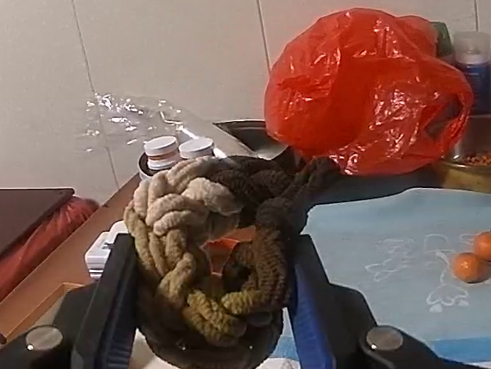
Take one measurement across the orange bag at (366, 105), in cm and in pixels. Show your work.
Physical size ≈ 22.5 cm
Edge pixels: (353, 175), (385, 12)
Size in pixels = √((385 − 353)² + (175 − 12)²) = 166 px
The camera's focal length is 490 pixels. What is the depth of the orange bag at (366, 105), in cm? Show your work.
Distance = focal length × physical size / size in pixels = 490 × 22.5 / 166 = 66.4 cm
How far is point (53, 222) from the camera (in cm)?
100.6
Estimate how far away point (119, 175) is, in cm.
109.5
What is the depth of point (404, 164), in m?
0.595
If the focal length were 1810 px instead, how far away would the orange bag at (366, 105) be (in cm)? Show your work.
Distance = focal length × physical size / size in pixels = 1810 × 22.5 / 166 = 245.3 cm
